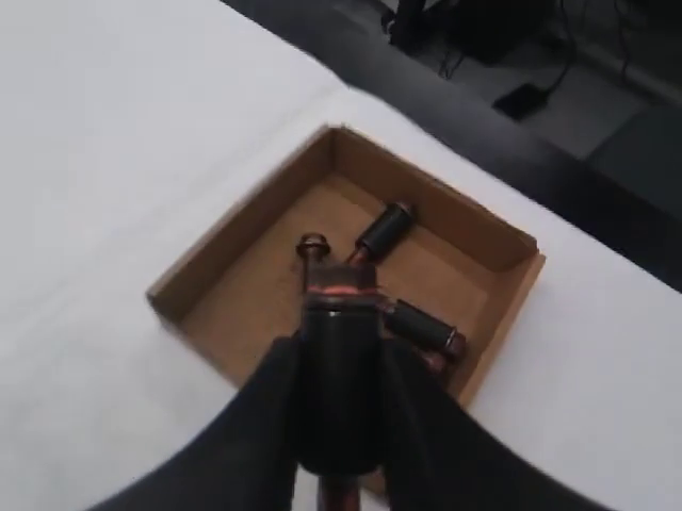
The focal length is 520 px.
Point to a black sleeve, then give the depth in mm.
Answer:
(338, 400), 108 mm

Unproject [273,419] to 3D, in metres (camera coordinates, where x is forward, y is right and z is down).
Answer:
(0.082, -0.010, 0.029)

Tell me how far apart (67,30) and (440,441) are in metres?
0.440

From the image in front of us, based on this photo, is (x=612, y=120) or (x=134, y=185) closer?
(x=134, y=185)

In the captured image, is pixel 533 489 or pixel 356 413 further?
pixel 356 413

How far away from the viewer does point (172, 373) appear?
0.920 ft

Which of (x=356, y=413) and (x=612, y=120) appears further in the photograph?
(x=612, y=120)

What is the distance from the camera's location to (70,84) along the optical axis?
378 mm

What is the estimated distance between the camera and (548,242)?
1.178ft

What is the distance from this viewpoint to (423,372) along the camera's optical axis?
99mm

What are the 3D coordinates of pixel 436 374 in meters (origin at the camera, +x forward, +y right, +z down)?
(0.282, 0.052, 0.076)

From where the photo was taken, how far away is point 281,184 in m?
0.318

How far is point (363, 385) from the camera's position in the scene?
109 millimetres

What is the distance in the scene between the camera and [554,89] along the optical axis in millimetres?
1515

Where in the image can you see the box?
(229, 257)

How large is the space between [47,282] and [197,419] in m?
0.118

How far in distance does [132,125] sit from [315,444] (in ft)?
1.036

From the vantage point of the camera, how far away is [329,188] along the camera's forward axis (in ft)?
1.165

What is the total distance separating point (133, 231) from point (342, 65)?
215 millimetres
